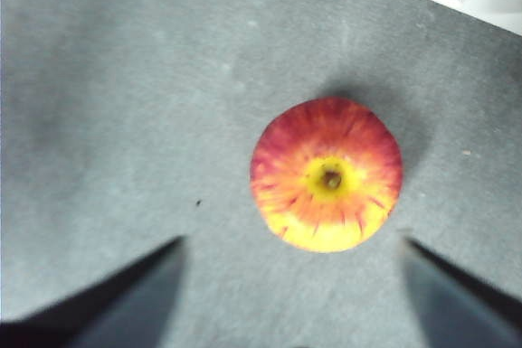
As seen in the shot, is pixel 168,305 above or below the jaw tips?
below
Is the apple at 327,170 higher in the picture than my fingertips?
yep
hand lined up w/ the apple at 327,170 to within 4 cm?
yep
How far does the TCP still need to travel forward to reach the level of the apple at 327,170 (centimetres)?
4.9 cm
